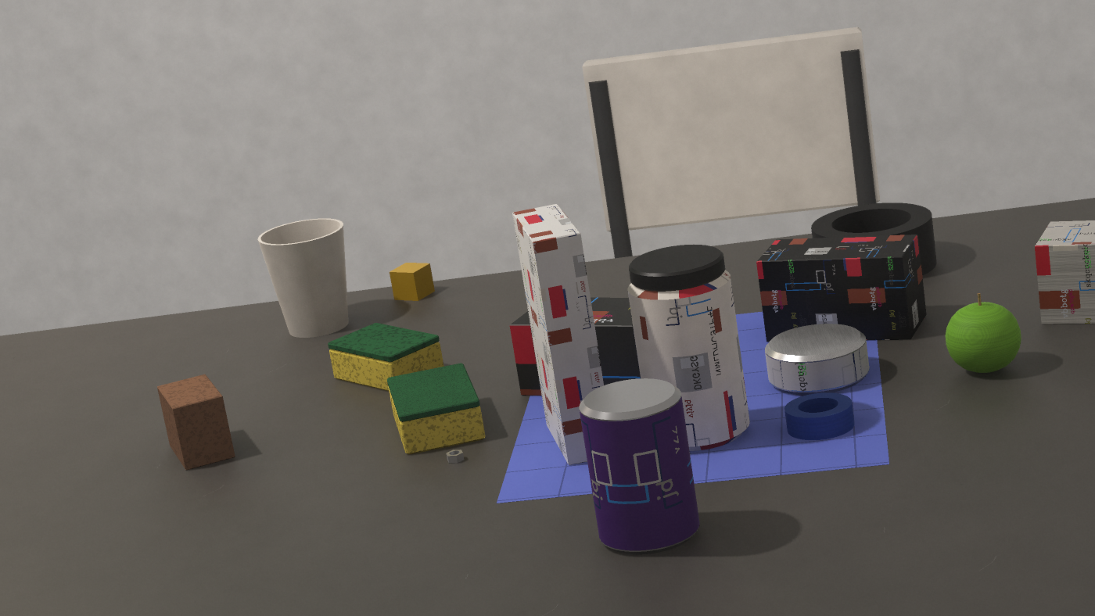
how about the cube near (411,281), is it farther than 1.1 m from the camera
(yes/no)
Answer:
yes
From the camera's point of view, is the cup near (308,274) or the box near (559,320) farther away?
Answer:
The cup, I'd say.
What's the depth to the spot at pixel (796,240)?
Answer:
Roughly 2.03 m.
what's the real distance the spot at pixel (473,577) to the cube near (411,281)
Answer:
Somewhere around 0.70 m.
Please determine whether the spot at pixel (473,577) is closer to the camera than the spot at pixel (767,242). (yes/no)
Answer:
yes
Camera-wise, the spot at pixel (397,564) or the spot at pixel (171,444), which is closer?
Answer:
The spot at pixel (397,564), I think.
